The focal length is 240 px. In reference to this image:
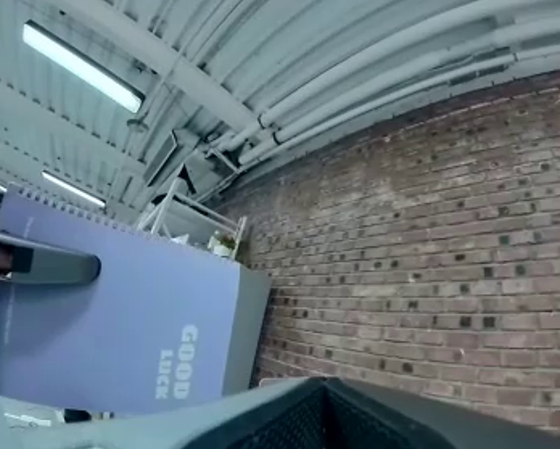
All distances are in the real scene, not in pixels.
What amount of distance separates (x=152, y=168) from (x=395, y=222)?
8.926 ft

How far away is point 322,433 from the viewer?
83 mm

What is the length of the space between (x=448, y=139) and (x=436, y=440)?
1327 millimetres

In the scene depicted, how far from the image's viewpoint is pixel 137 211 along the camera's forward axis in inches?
174.50

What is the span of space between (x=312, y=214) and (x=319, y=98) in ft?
2.393

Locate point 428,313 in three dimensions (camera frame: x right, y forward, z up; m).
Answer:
(0.532, 0.733, -0.313)

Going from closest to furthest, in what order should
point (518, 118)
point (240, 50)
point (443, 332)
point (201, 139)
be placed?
point (443, 332) < point (518, 118) < point (240, 50) < point (201, 139)

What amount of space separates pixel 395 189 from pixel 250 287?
2.937 ft

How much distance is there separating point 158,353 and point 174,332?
2.8 cm

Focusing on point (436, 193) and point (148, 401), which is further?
point (436, 193)

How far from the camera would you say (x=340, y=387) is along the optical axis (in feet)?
0.281

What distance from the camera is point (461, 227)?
30.92 inches

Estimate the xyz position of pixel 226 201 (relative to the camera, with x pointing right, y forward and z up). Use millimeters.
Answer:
(-571, 2615, 241)

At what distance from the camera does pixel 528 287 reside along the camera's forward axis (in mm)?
517

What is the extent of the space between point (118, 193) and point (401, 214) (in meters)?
4.558

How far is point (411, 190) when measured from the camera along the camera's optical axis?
3.401 feet

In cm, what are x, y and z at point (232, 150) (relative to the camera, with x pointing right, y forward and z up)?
(-39.2, 200.1, 60.4)

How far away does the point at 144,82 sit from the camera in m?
2.008

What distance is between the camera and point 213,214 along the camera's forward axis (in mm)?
1796

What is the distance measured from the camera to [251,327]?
1222 mm

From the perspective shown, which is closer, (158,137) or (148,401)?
(148,401)

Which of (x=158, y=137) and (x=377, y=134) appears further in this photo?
(x=158, y=137)

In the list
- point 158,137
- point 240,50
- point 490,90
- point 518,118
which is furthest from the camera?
point 158,137
